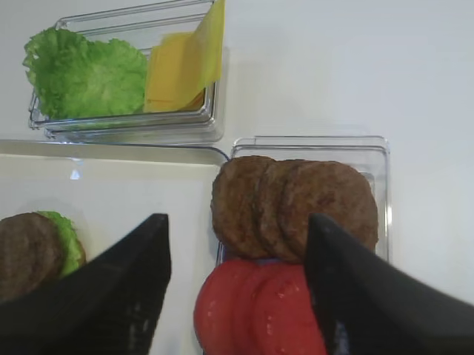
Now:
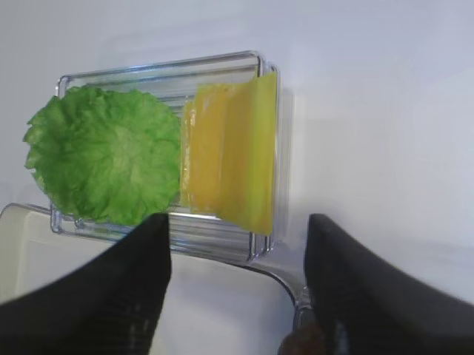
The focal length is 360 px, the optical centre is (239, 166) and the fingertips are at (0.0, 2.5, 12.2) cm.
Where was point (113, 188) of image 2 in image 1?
[85, 105]
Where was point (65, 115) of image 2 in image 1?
[58, 42]
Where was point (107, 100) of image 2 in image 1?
[89, 45]
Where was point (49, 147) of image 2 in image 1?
[43, 57]
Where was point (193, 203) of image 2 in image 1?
[154, 107]
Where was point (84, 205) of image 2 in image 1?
[59, 112]
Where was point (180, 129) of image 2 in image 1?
[147, 63]
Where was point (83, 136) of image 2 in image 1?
[67, 62]
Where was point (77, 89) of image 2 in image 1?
[68, 31]
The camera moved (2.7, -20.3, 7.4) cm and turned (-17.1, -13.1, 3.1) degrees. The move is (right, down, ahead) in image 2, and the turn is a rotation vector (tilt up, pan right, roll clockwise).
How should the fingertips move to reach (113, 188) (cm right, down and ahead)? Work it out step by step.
Same point in image 1: (85, 105)
Lens distortion: small
Corrected for the turn = (85, 105) rotated by (17.1, 13.1, -3.1) degrees = (160, 0)
Disparity in y = 0 - 188 = -188 px
Pixels from centre = 0 - 166 = -166 px
Depth = (focal length × move down - pixels from centre × move ahead) / disparity = (360 × (-20.3) - (-166) × 7.4) / (-188) = (-7308 - (-1228.4)) / (-188) = -6079.6 / (-188) = 32.3 cm
Right of the camera = (x - centre x) × depth / focal length = (113 - 239) × 32.3 / 360 = -11.3 cm
Down from the camera = (y - centre y) × depth / focal length = (188 - 166) × 32.3 / 360 = 2.0 cm
Offset = (right, down, depth) - fingertips = (-11.3, 2.0, 32.3) - (0.0, 2.5, 12.2) = (-11.3, -0.5, 20.1) cm
Would the fingertips close on that exact spot? no
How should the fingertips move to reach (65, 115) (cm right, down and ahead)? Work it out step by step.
Same point in image 1: (58, 42)
Lens distortion: small
Corrected for the turn = (58, 42) rotated by (17.1, 13.1, -3.1) degrees = (124, -68)
Disparity in y = -68 - 115 = -183 px
Pixels from centre = -68 - 166 = -234 px
Depth = (focal length × move down - pixels from centre × move ahead) / disparity = (360 × (-20.3) - (-234) × 7.4) / (-183) = (-7308 - (-1731.6)) / (-183) = -5576.4 / (-183) = 30.5 cm
Right of the camera ≈ -14.5 cm
Down from the camera ≈ -4.2 cm
Offset = (right, down, depth) - fingertips = (-14.5, -4.2, 30.5) - (0.0, 2.5, 12.2) = (-14.5, -6.7, 18.3) cm
Would the fingertips close on that exact spot? no
